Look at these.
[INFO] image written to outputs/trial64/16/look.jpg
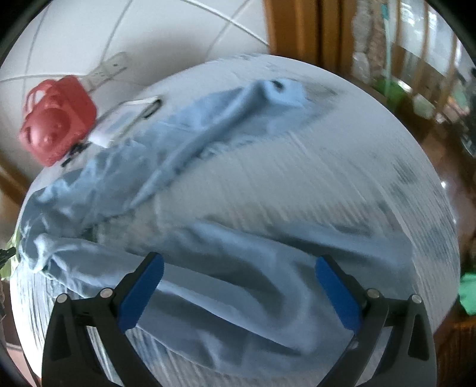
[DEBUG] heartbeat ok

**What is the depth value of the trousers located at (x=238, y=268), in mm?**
approx. 175 millimeters

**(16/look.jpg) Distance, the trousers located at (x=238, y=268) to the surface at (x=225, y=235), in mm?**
approx. 38 millimeters

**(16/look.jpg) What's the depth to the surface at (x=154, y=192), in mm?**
approx. 242 millimeters

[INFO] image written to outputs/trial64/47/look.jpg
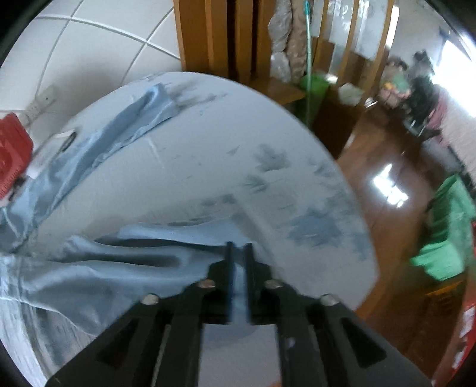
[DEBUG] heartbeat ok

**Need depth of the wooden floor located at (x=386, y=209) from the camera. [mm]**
approx. 1085 millimeters

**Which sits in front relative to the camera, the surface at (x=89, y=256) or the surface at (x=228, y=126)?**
the surface at (x=89, y=256)

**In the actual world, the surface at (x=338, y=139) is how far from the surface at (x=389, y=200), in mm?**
approx. 680 millimeters

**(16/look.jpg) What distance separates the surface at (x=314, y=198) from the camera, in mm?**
approx. 201 millimeters

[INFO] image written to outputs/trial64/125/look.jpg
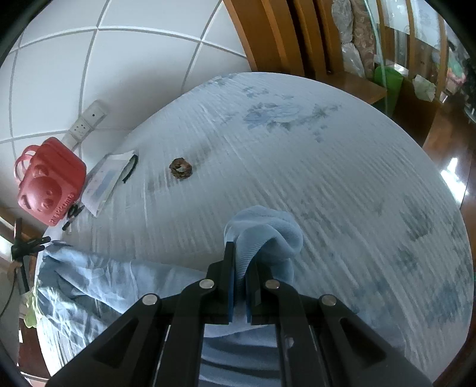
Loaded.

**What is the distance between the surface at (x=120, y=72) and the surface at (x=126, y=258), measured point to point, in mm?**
approx. 636 millimeters

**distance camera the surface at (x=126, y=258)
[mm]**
approx. 251 millimeters

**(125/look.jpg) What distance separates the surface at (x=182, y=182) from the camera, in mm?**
approx. 290 millimeters

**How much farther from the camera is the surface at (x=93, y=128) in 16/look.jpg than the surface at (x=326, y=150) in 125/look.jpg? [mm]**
196 millimeters

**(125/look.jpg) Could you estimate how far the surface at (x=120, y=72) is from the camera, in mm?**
approx. 431 millimeters

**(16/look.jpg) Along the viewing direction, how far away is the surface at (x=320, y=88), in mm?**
approx. 315 millimeters

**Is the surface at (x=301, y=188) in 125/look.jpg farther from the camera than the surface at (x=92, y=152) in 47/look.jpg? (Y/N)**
N

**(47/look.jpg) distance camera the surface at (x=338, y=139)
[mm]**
approx. 1153 millimeters

